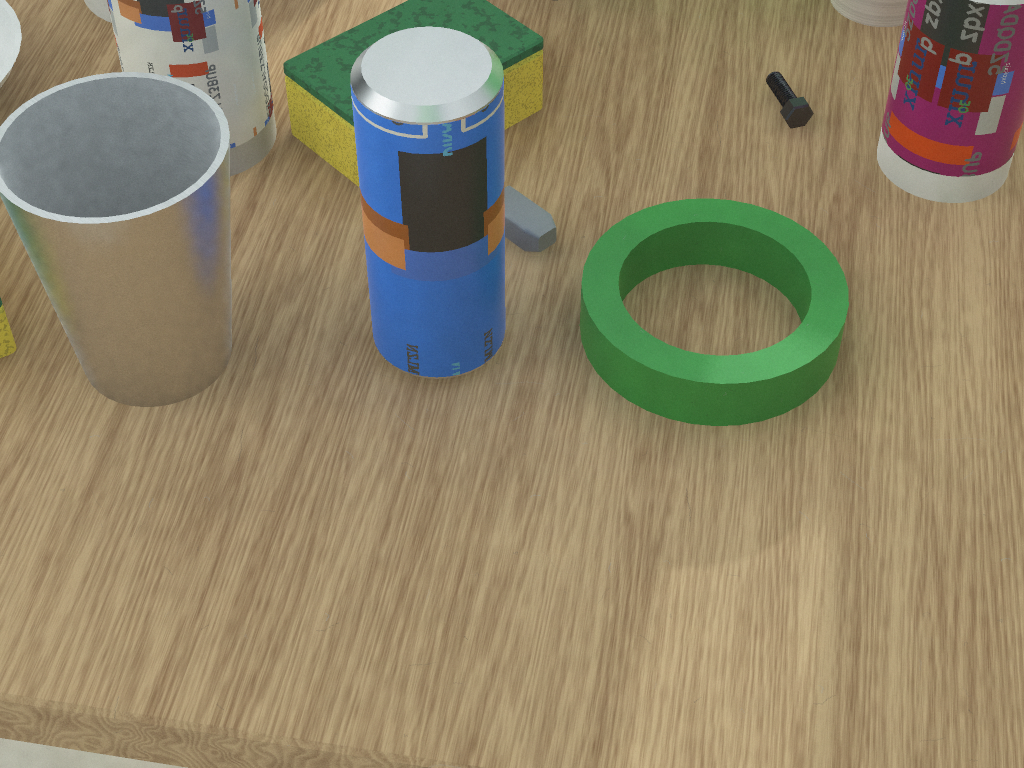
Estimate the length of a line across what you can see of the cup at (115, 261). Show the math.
Actual size ≈ 12.5 cm
Edge pixels: (114, 72), (117, 401)
Size in the image = √((117 - 114)² + (401 - 72)²) = 329 px
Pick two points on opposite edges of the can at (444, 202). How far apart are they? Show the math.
Actual size ≈ 5.2 cm
Edge pixels: (361, 203), (504, 202)
Size in the image = √((504 - 361)² + (203 - 202)²) = 143 px
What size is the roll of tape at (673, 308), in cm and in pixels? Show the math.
Actual size ≈ 10.2 cm
Edge pixels: (581, 300), (844, 324)
Size in the image = √((844 - 581)² + (324 - 300)²) = 264 px
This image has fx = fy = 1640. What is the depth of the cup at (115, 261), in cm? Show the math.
Distance = focal length · actual size / size in the image = 1640 · 12.5 / 329 = 62.3 cm
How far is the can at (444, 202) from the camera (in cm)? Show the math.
Distance = focal length · actual size / size in the image = 1640 · 5.2 / 143 = 59.6 cm
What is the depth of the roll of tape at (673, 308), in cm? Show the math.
Distance = focal length · actual size / size in the image = 1640 · 10.2 / 264 = 63.4 cm
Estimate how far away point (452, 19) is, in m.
0.739
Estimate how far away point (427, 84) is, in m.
0.554
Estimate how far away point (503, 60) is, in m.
0.719
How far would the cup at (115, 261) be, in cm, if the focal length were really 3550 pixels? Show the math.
Distance = focal length · actual size / size in the image = 3550 · 12.5 / 329 = 134.9 cm
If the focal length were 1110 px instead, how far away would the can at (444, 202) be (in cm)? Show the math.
Distance = focal length · actual size / size in the image = 1110 · 5.2 / 143 = 40.4 cm
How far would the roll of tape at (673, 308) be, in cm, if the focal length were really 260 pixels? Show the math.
Distance = focal length · actual size / size in the image = 260 · 10.2 / 264 = 10.0 cm
